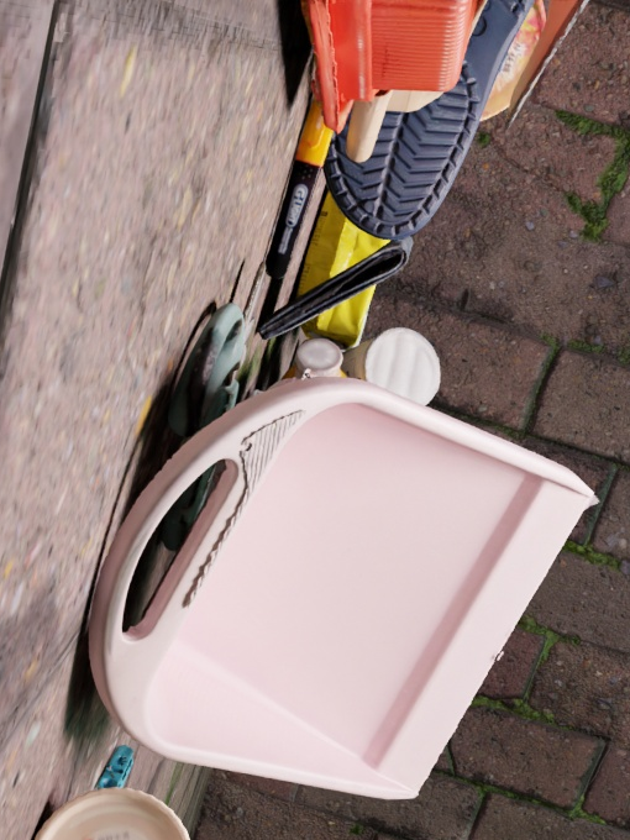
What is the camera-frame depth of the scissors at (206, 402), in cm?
59.6
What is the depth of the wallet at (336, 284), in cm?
82.3
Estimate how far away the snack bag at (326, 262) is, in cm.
107.8
